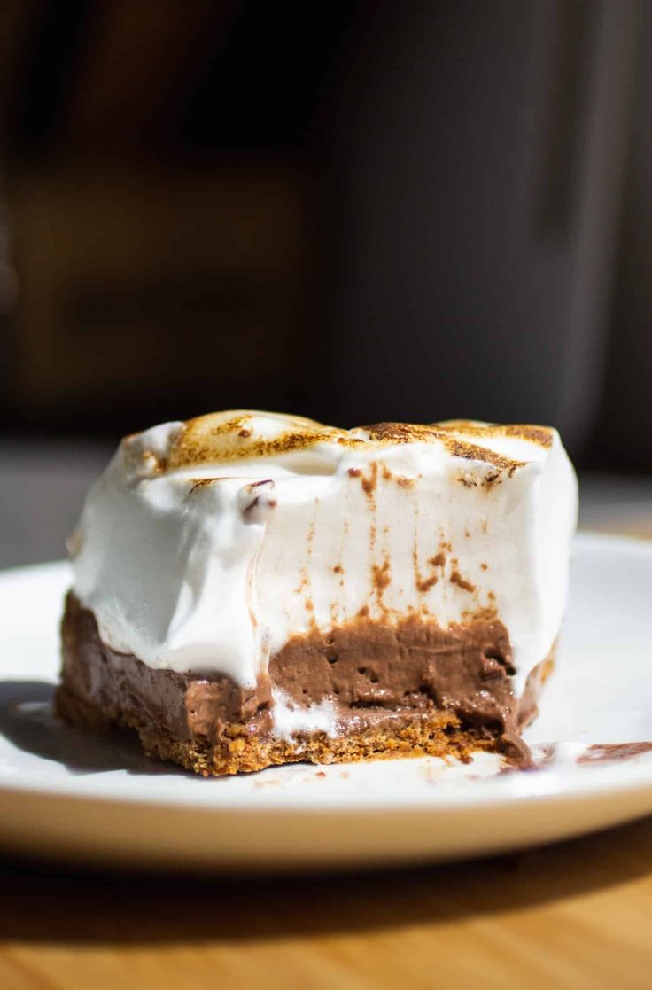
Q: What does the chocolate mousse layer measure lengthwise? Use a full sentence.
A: From one end to the other, the chocolate mousse layer is roughly 70 millimeters.
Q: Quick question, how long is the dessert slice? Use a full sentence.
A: In real life, the dessert slice is about 73 millimeters long.
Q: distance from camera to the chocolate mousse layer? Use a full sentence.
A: The z-distance from the camera to the chocolate mousse layer is 269 millimeters.
